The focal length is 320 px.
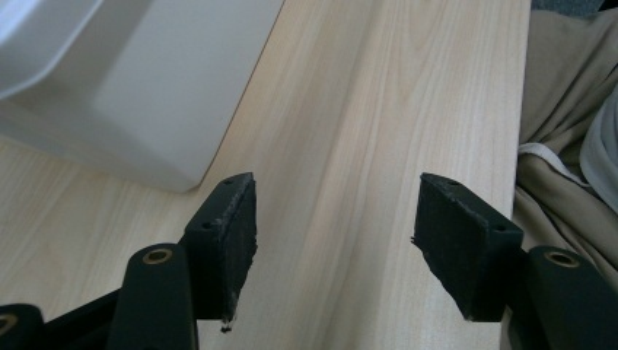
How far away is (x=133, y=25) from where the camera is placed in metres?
0.105

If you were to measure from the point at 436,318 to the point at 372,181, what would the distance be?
7.7 centimetres

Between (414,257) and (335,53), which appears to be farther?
(335,53)

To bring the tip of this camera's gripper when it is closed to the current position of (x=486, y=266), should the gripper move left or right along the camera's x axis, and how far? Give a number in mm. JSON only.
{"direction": "right", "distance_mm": 31}

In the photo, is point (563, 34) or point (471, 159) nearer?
point (471, 159)

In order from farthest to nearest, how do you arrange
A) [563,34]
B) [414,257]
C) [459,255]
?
[563,34], [414,257], [459,255]

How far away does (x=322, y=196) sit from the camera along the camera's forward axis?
18.1cm

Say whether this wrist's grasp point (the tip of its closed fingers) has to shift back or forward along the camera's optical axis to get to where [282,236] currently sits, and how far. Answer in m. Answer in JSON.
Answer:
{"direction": "forward", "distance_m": 0.062}

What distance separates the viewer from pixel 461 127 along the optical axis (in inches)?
7.39

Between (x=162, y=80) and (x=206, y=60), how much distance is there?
32 millimetres

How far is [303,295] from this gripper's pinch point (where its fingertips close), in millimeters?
77

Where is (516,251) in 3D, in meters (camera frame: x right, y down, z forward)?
(0.046, 0.017, 0.070)

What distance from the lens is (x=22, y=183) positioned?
0.657 ft

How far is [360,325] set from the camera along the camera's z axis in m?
0.158

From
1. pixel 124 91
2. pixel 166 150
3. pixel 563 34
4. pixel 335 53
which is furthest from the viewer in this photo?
pixel 563 34

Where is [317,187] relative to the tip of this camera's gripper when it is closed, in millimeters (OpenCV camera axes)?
(-5, -1, 69)

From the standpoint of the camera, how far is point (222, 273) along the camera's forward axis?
7.2 cm

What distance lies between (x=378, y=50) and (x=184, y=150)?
0.140 metres

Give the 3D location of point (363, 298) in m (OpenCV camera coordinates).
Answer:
(0.028, 0.063, 0.163)

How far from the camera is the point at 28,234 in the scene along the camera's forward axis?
0.619 ft

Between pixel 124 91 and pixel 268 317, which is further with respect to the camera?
pixel 268 317

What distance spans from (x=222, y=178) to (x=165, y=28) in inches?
3.55

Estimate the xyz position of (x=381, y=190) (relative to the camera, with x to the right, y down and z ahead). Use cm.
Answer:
(4.1, 0.8, 17.9)

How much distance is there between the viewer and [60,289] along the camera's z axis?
177mm

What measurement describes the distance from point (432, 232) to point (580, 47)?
0.313 m

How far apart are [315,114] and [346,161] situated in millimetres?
36

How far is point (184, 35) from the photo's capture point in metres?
0.132
